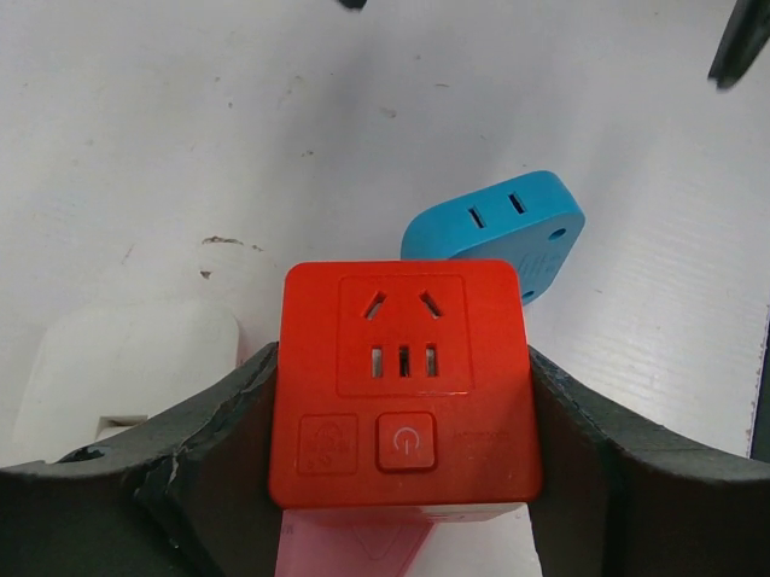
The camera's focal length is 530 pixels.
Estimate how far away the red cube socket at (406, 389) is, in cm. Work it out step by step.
Actual size ≈ 5.5 cm
Endpoints: (276, 389), (531, 389)
Size in pixels = 531 - 276 = 255 px
Depth = focal length · actual size / size in pixels = 530 · 5.5 / 255 = 11.4 cm
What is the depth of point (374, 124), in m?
0.24
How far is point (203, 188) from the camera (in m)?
0.23
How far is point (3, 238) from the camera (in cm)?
21.6
